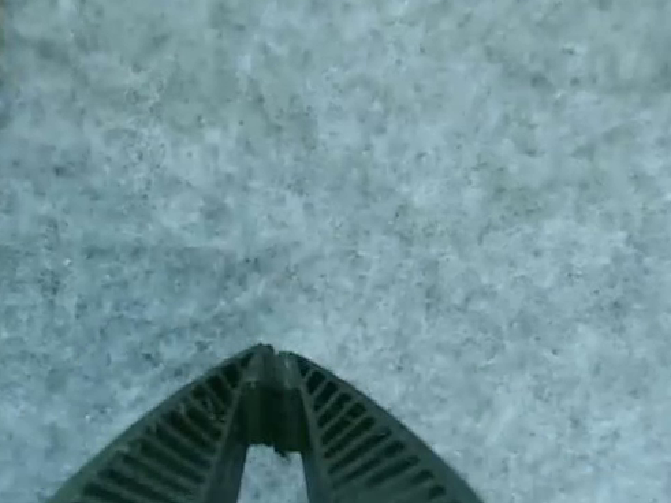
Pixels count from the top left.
> distance from camera to pixel [566, 171]?
14.0 cm.
> Is pixel [105, 185] less than 20 cm away from where the picture was taken? Reply YES or NO.
YES.
> Which is the more distant of pixel [185, 423] and pixel [140, 249]?
Pixel [140, 249].
> How far into the scene is pixel [190, 209], counting from the camera?
13.5 cm.
> Camera distance of pixel [576, 96]?
14.3 cm.
> Estimate the camera's range to pixel [440, 123].
14.0 cm.
